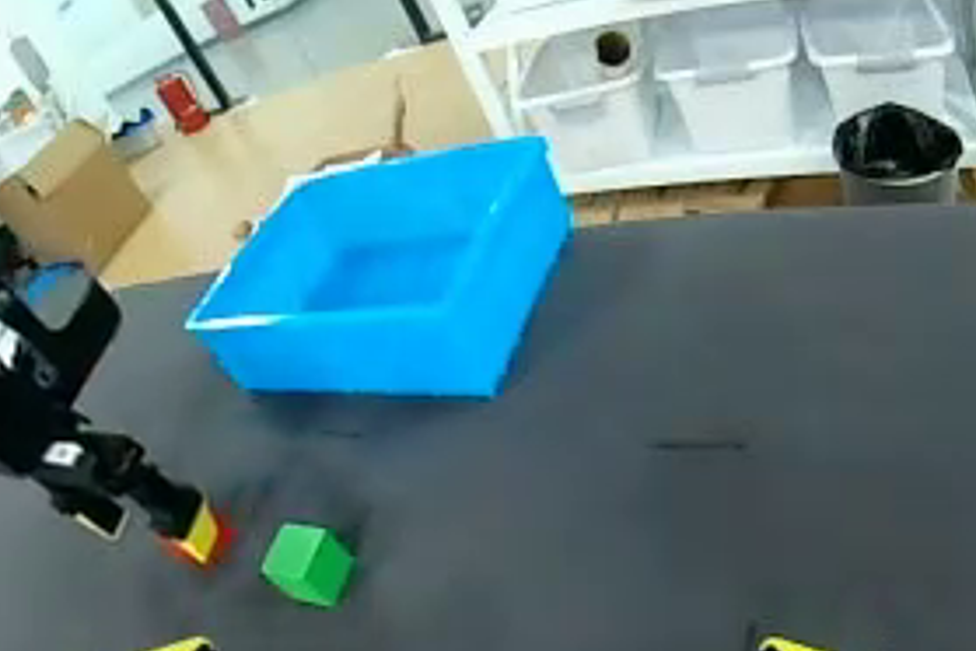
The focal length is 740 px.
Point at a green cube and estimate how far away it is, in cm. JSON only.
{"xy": [306, 568], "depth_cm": 34.4}
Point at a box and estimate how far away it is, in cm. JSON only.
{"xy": [358, 341], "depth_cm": 41.5}
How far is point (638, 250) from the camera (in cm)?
45.8
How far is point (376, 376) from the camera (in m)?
0.443
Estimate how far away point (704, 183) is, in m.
1.624
